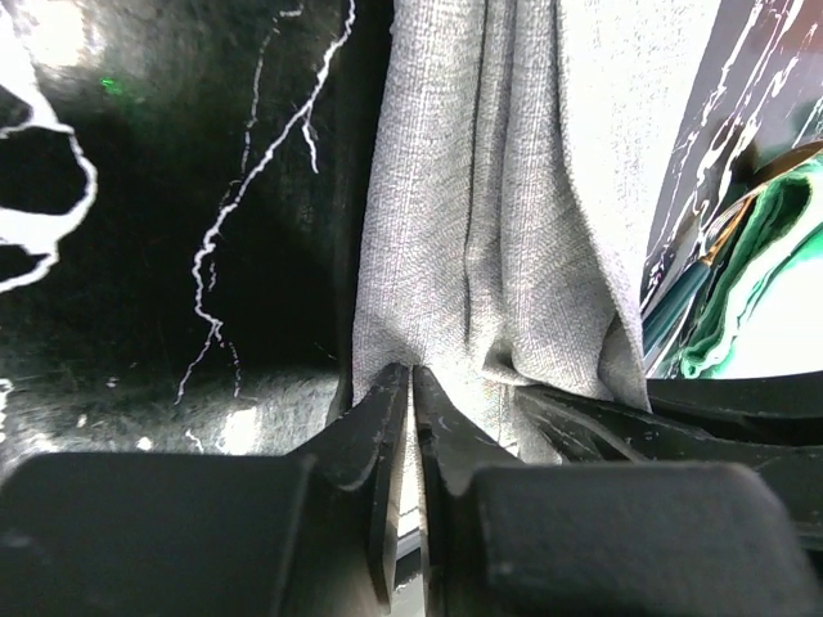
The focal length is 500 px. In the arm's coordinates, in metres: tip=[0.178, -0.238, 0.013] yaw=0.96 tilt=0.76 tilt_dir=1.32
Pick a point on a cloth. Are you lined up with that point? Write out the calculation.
Cloth: pixel (533, 112)
Spot straight below the gripper: (407, 378)
Error right in the picture ≈ 0.025 m
Error up in the picture ≈ 0.075 m
Picture right, in the arm's axes = (cos(yaw), sin(yaw)) = (cos(0.96), sin(0.96)) = (0.574, 0.819)
Picture up, in the arm's axes = (-sin(yaw), cos(yaw)) = (-0.819, 0.574)
Move = error right × picture right + error up × picture up = 0.025 × (0.574, 0.819) + 0.075 × (-0.819, 0.574) = (-0.047, 0.064) m
Goal = tip + move = (0.178, -0.238) + (-0.047, 0.064) = (0.131, -0.174) m
Length of the move = √((-0.047)² + 0.064²) = 0.079 m
Lined up (within 0.02 m)? 0.079 ≥ 0.02, so no
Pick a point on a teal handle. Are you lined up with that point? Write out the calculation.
Teal handle: pixel (687, 286)
Spot straight below the gripper: (407, 378)
Error right in the picture ≈ 0.213 m
Error up in the picture ≈ -0.052 m, after correcting for the viewing angle (in raw pixels, the point is above the landing spot)
Picture right, in the arm's axes = (cos(yaw), sin(yaw)) = (cos(0.96), sin(0.96)) = (0.574, 0.819)
Picture up, in the arm's axes = (-sin(yaw), cos(yaw)) = (-0.819, 0.574)
Move = error right × picture right + error up × picture up = 0.213 × (0.574, 0.819) + (-0.052) × (-0.819, 0.574) = (0.165, 0.145) m
Goal = tip + move = (0.178, -0.238) + (0.165, 0.145) = (0.343, -0.093) m
Length of the move = √(0.165² + 0.145²) = 0.220 m
Lined up (within 0.02 m)? 0.220 ≥ 0.02, so no
